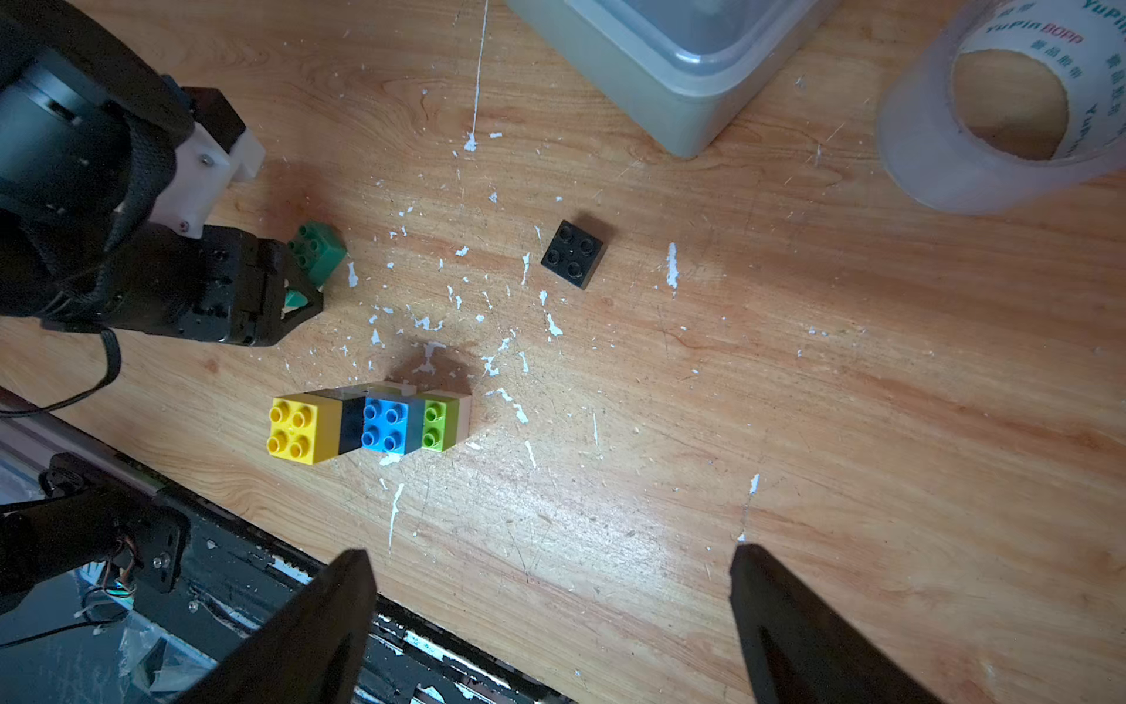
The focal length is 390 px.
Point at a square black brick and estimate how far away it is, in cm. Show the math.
Position in the image: (572, 255)
Edges: (551, 242), (596, 266)
Span in the image = sqrt((596 - 551)^2 + (266 - 242)^2) = 51 px
Real span: about 3.4 cm
Depth = focal length * real span / span in the image = 390 * 3.4 / 51 = 26.0 cm
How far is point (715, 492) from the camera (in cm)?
25.6
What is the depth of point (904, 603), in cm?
22.9
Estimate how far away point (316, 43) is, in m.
0.339
